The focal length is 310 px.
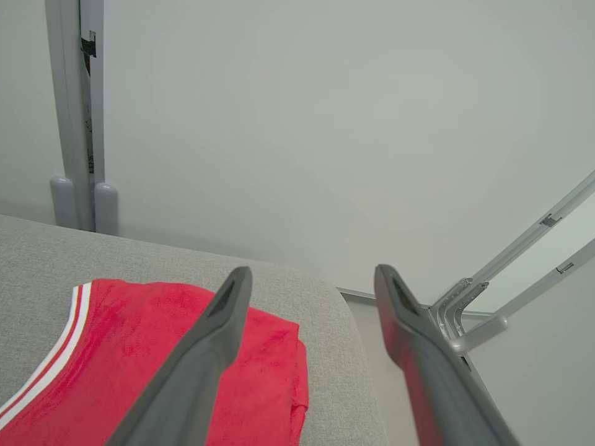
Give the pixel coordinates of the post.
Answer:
(78,124)

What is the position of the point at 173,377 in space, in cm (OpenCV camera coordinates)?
(-2.7, 3.4, 6.5)

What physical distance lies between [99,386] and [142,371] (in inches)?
1.13

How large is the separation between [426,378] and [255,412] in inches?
7.97

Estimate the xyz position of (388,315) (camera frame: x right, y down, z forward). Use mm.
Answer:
(26, 26, 83)

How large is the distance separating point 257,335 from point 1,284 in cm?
23.9

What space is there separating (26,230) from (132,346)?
0.718 feet

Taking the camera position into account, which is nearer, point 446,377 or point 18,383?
point 446,377

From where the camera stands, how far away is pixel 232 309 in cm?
8.6

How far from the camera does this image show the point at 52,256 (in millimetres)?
321

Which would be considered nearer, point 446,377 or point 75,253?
point 446,377

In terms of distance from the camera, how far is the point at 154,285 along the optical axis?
28.7cm

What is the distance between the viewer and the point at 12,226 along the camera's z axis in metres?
0.334

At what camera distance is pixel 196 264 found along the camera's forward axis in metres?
0.382

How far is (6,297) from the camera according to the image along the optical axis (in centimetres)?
26.9

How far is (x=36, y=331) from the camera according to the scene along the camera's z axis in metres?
0.255

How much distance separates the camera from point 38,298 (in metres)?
0.279

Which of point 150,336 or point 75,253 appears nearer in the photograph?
point 150,336
